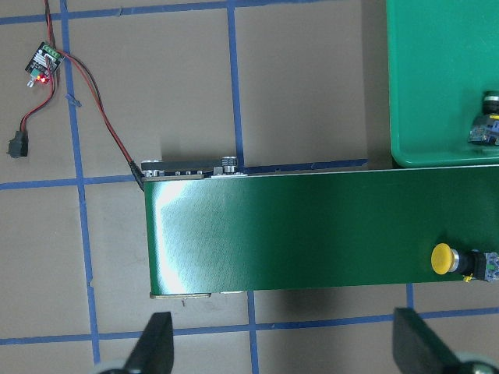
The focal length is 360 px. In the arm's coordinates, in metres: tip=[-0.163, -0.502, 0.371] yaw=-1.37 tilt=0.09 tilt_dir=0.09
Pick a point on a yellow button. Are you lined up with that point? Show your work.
Yellow button: at (442, 256)
Going straight down, the gripper lands at: (261, 227)
Gap right in the picture ≈ 0.223 m
Gap up in the picture ≈ -0.040 m
Picture right, in the arm's axes = (cos(yaw), sin(yaw)) = (cos(-1.37), sin(-1.37)) = (0.199, -0.980)
Picture up, in the arm's axes = (-sin(yaw), cos(yaw)) = (0.980, 0.199)
Move = gap right * picture right + gap up * picture up = 0.223 * (0.199, -0.980) + (-0.040) * (0.980, 0.199) = (0.005, -0.227) m
New position = tip + move = (-0.163, -0.502) + (0.005, -0.227) = (-0.158, -0.729) m
Distance to move = sqrt(0.005^2 + (-0.227)^2) = 0.227 m
Lined up (within 0.02 m)? 0.227 >= 0.02, so no
